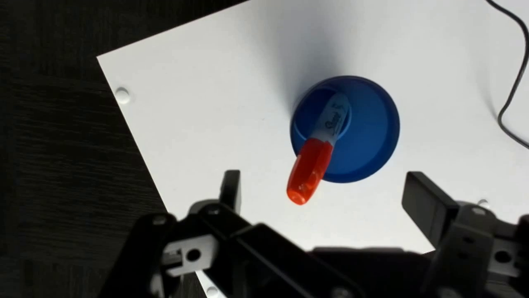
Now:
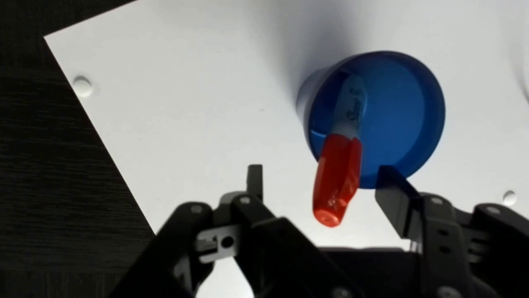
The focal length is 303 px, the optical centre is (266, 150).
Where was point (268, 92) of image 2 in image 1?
[269, 106]
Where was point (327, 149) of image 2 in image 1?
[304, 149]
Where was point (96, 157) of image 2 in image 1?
[121, 160]
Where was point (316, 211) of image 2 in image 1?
[289, 191]
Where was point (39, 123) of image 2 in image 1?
[74, 128]
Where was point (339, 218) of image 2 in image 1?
[306, 199]
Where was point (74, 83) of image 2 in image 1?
[116, 93]
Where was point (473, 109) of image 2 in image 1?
[445, 126]
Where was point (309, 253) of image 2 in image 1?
on the gripper
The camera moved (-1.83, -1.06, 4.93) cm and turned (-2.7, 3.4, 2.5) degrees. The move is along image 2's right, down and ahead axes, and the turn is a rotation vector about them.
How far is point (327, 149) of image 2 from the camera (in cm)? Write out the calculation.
Same point in image 1: (304, 149)
Lens distortion: small
Corrected for the turn = (304, 149) rotated by (2.7, -3.4, -2.5) degrees = (286, 133)
Shift in x = 286 − 327 = -41 px
Pixels from centre = 286 − 266 = 20 px
Depth = (focal length × move right − pixels from centre × move ahead) ÷ shift = (303 × (-1.83) − 20 × 4.93) ÷ (-41) = (-554.49 − 98.6) ÷ (-41) = -653.09 ÷ (-41) = 15.9 cm
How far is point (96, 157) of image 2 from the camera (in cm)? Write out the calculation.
Same point in image 1: (121, 160)
Lens distortion: small
Corrected for the turn = (121, 160) rotated by (2.7, -3.4, -2.5) degrees = (99, 153)
Shift in y = 153 − 157 = -4 px, too small to triangulate
Depth by eye ≈ 84.8 cm
